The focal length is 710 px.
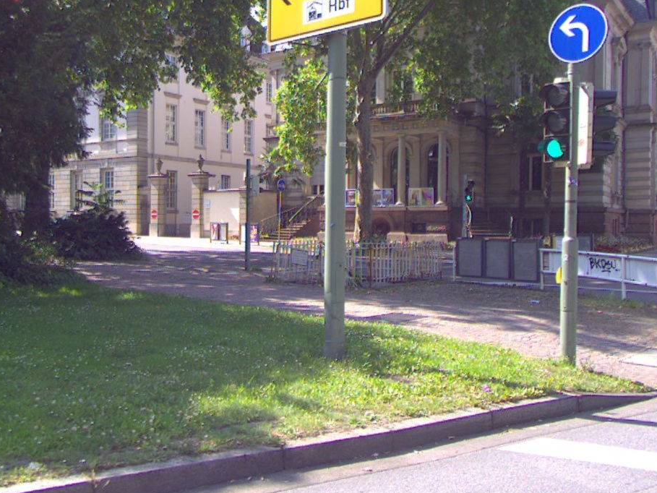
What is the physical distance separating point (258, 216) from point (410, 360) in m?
38.1

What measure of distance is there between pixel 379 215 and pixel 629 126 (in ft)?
49.1

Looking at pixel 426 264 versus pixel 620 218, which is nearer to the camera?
pixel 426 264

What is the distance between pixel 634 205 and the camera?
4277cm

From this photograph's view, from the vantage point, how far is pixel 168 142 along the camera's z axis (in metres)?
51.0

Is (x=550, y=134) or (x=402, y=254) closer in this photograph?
(x=550, y=134)

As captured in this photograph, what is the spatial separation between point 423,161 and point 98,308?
32.2 m

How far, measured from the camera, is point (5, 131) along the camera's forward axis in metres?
10.9

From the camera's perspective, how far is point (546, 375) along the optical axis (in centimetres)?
727

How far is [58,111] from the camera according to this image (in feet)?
37.0

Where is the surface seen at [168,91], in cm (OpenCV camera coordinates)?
(-1172, -1093, 5094)

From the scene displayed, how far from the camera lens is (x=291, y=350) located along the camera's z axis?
24.9 ft

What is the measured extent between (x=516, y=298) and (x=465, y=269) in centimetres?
449

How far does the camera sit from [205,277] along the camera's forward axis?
51.2 feet

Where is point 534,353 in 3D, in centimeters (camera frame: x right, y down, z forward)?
(216, 111, 818)

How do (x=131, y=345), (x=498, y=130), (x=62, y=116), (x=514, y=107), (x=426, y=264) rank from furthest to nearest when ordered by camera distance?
(x=498, y=130) > (x=514, y=107) > (x=426, y=264) > (x=62, y=116) > (x=131, y=345)

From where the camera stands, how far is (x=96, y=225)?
22621 millimetres

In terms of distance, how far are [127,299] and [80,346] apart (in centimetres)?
402

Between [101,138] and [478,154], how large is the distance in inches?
1023

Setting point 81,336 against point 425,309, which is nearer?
point 81,336

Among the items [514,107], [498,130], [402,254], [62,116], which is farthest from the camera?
[498,130]

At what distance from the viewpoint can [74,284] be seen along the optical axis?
12.3 metres

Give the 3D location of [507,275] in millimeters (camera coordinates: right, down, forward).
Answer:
(3982, 640, 17245)
